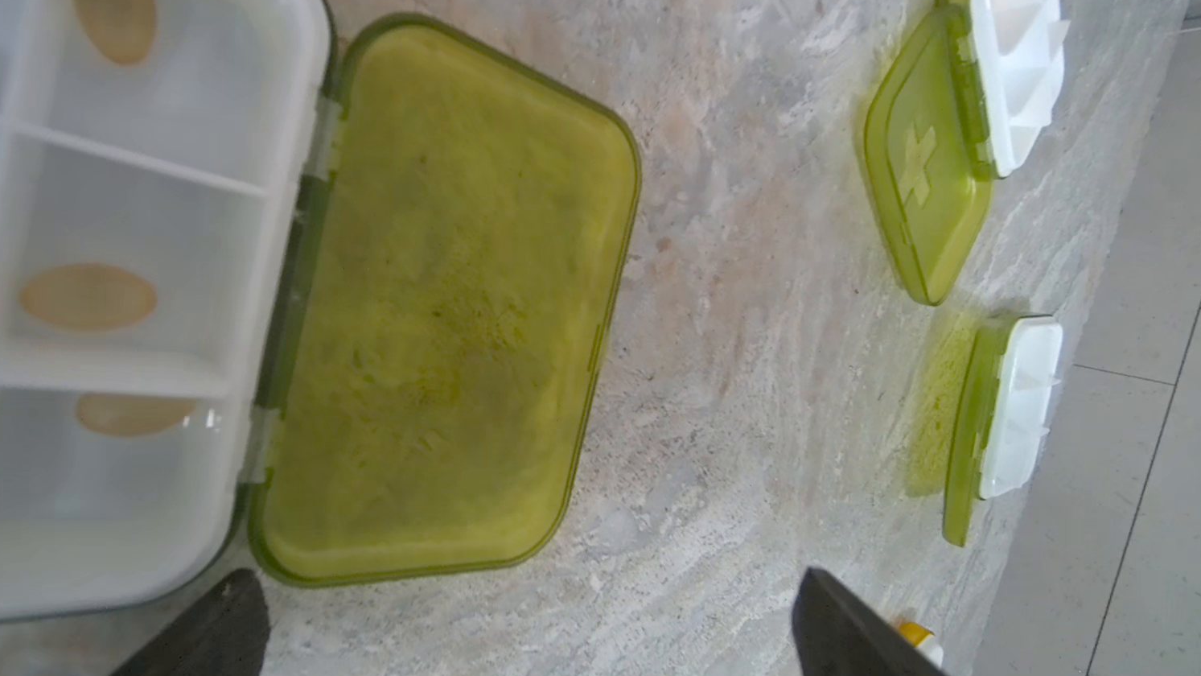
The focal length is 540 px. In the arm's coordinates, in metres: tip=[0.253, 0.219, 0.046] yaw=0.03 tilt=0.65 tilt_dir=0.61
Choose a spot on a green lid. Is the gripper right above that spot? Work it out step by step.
Green lid: pixel (460, 243)
Spot straight below the gripper: (441, 502)
Offset right in the image: about 0.005 m
Offset up in the image: about 0.056 m
Image right, in the arm's axes = (cos(yaw), sin(yaw)) = (cos(0.03), sin(0.03)) = (1.000, 0.030)
Image up, in the arm's axes = (-sin(yaw), cos(yaw)) = (-0.030, 1.000)
Move = offset right * image right + offset up * image up = 0.005 * (1.000, 0.030) + 0.056 * (-0.030, 1.000) = (0.003, 0.056) m
New position = tip + move = (0.253, 0.219) + (0.003, 0.056) = (0.256, 0.275) m
Distance to move = sqrt(0.003^2 + 0.056^2) = 0.056 m
Lined up (within 0.02 m)? 0.056 >= 0.02, so no
